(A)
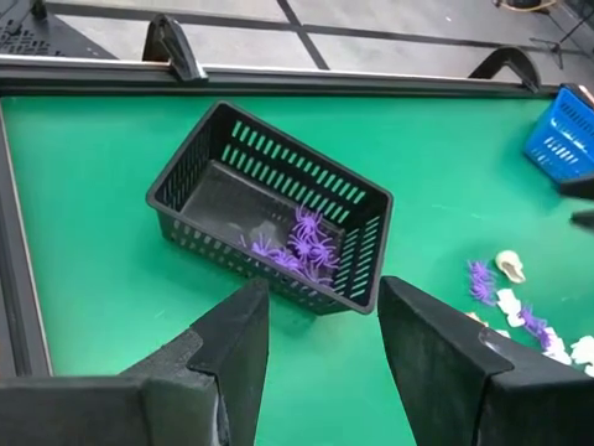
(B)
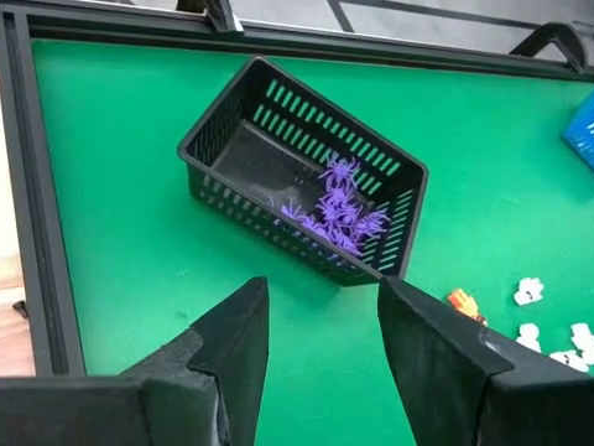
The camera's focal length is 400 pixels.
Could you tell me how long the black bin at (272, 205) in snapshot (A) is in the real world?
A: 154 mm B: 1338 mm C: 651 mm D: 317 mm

A

